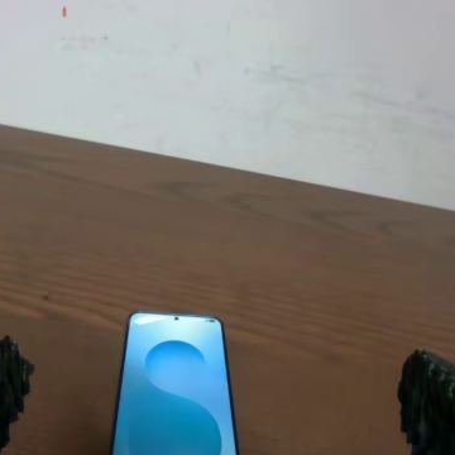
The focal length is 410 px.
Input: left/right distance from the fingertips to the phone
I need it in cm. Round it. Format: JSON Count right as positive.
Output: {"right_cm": -2}
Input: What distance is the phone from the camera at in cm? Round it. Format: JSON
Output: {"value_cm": 25}
